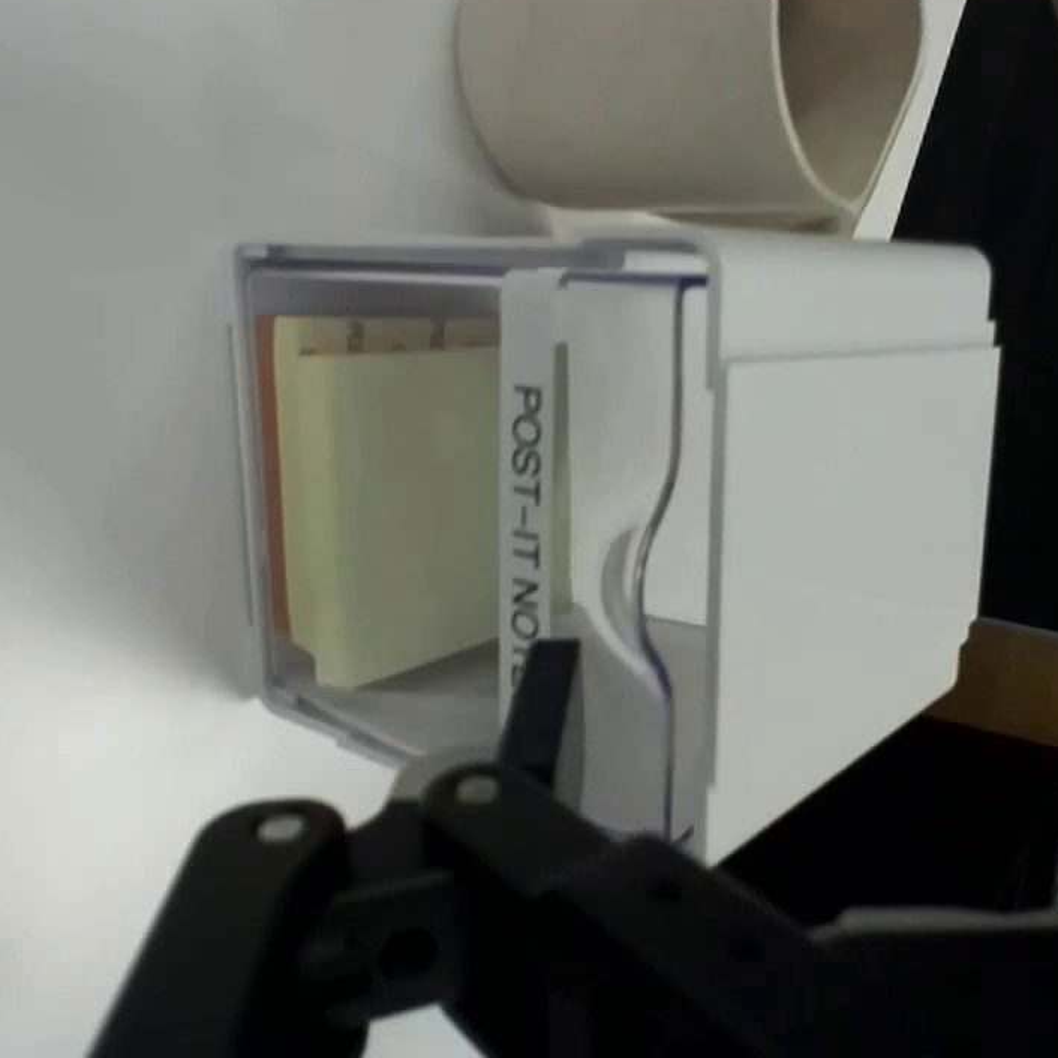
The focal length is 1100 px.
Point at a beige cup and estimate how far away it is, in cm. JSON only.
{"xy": [679, 96], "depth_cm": 25.4}
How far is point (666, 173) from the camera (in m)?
0.273
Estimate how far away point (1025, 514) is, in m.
2.910
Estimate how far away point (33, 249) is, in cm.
21.8
